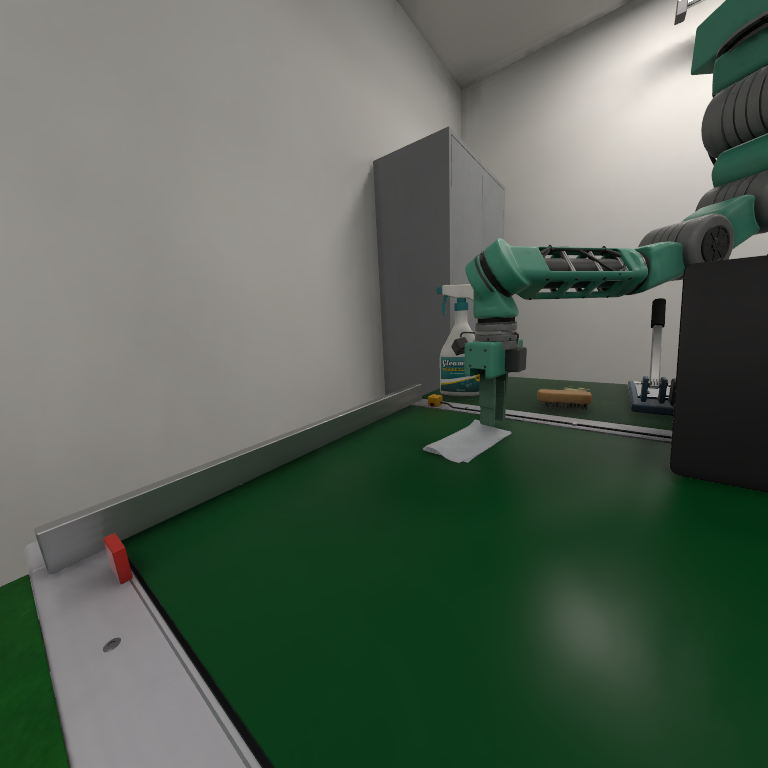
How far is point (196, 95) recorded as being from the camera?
96.5cm

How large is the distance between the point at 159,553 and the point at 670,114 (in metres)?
2.958

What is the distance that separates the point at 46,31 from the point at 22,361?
0.783m

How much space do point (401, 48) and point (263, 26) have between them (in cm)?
106.3

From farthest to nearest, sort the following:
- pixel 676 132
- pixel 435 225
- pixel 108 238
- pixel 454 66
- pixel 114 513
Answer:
1. pixel 454 66
2. pixel 676 132
3. pixel 435 225
4. pixel 108 238
5. pixel 114 513

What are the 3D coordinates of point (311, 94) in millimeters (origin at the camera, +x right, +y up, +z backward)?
(-314, 1253, -1304)

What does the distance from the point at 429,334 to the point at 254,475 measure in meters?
1.377

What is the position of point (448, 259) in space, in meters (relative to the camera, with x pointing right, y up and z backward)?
(0.322, 0.621, -1.503)

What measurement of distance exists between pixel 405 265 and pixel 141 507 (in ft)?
5.246

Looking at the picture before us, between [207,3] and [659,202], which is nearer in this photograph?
[207,3]

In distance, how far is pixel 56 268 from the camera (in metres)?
0.756

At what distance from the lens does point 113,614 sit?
0.705ft

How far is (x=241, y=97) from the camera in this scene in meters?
1.075

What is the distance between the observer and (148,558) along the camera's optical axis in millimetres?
269

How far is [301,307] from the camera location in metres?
1.354

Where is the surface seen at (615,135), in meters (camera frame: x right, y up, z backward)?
(1.473, 1.582, -1.918)

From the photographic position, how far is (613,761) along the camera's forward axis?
13.4 cm

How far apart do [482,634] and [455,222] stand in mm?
1666

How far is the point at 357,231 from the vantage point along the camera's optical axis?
1598 millimetres

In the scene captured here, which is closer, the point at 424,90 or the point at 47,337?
the point at 47,337

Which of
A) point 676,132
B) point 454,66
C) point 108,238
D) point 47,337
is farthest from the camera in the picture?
point 454,66

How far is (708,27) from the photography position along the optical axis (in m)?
0.558

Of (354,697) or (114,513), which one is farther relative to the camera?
(114,513)
